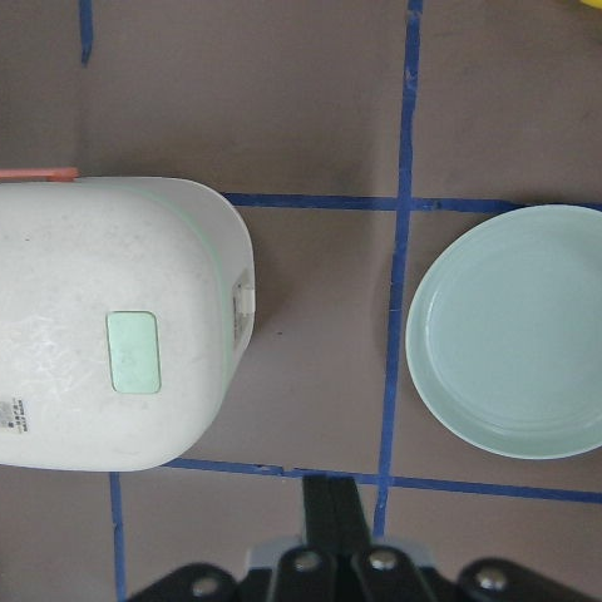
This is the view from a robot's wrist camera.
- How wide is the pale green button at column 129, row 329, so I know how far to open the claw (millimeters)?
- That'd be about 26 millimetres.
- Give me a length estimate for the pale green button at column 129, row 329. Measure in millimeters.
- I make the pale green button at column 129, row 329 about 45 millimetres.
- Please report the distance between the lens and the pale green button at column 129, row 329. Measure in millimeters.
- Estimated at 298 millimetres.
